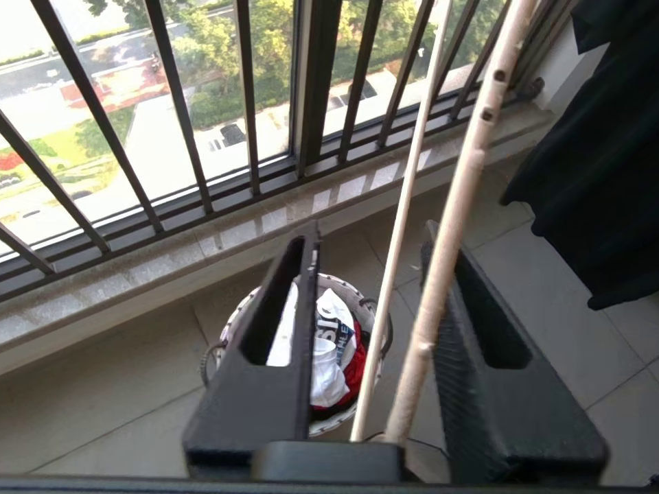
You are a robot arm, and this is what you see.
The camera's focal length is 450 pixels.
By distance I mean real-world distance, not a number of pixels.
Q: What's the distance between pixel (166, 114) and pixel (325, 31)?
A: 32.3 cm.
Q: I'd like the distance from the camera to pixel (284, 143).
A: 111.8 cm.
Q: Checking: how far is pixel (209, 338) from my camera right now?
A: 129.3 cm.
Q: Find the depth of pixel (14, 134).
A: 66.3 cm.
Q: Give me the depth of pixel (647, 470).
A: 130.8 cm.
